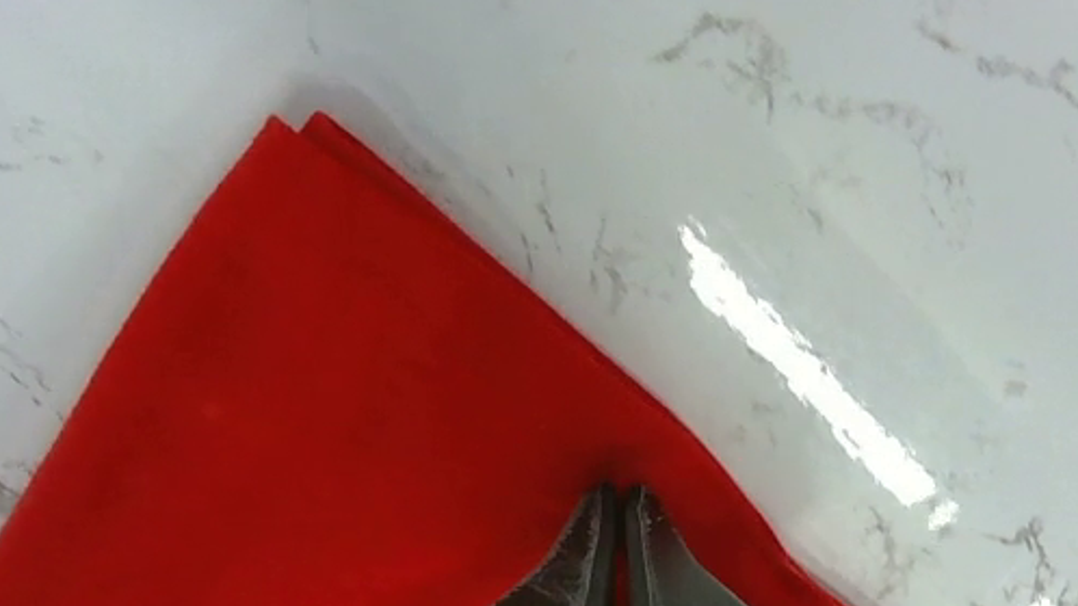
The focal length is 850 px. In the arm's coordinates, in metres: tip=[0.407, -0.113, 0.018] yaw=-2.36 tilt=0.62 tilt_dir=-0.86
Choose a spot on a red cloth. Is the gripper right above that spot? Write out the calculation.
Red cloth: at (338, 429)
Going straight down, the gripper lands at: (618, 503)
Offset right in the image ≈ -0.047 m
Offset up in the image ≈ 0.015 m
Image right, in the arm's axes = (cos(yaw), sin(yaw)) = (cos(-2.36), sin(-2.36)) = (-0.710, -0.704)
Image up, in the arm's axes = (-sin(yaw), cos(yaw)) = (0.704, -0.710)
Move = offset right × image right + offset up × image up = -0.047 × (-0.710, -0.704) + 0.015 × (0.704, -0.710) = (0.044, 0.022) m
New position = tip + move = (0.407, -0.113) + (0.044, 0.022) = (0.451, -0.091) m
Distance to move = √(0.044² + 0.022²) = 0.049 m
Lined up (within 0.02 m)? 0.049 ≥ 0.02, so no
